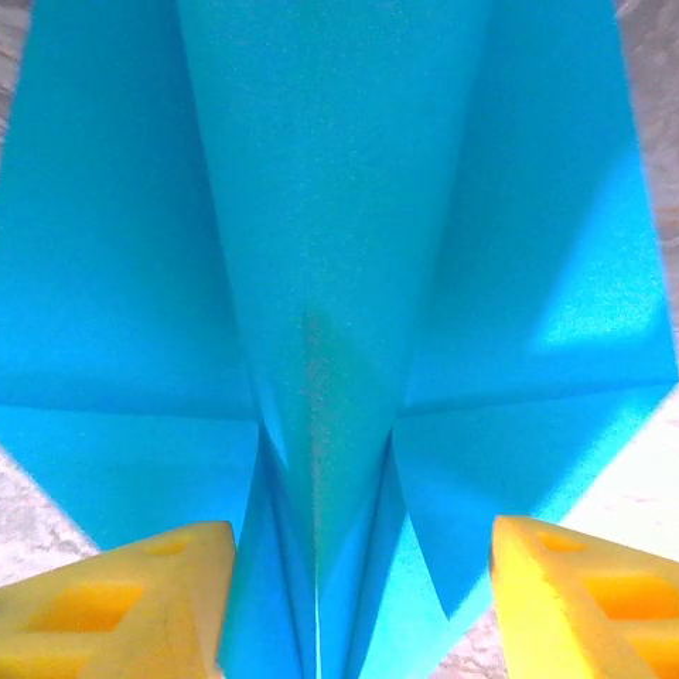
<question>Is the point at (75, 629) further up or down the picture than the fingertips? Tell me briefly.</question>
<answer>In the picture, the point at (75, 629) appears further down.</answer>
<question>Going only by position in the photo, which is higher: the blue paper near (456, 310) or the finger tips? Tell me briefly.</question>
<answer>In the photo, the blue paper near (456, 310) appears higher than the finger tips.</answer>
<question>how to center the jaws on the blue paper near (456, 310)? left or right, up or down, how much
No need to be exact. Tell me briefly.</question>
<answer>Roughly 2 cm to the right and 3 cm up.</answer>
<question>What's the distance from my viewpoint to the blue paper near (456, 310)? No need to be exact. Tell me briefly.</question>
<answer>Somewhere near 10 cm.</answer>
